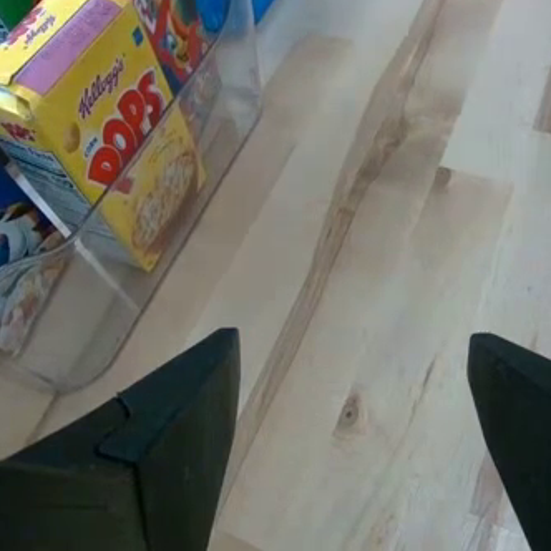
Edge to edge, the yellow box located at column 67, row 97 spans 7.8 cm.
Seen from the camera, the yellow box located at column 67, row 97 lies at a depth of 21.1 cm.
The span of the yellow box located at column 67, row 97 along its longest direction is 12.0 cm.
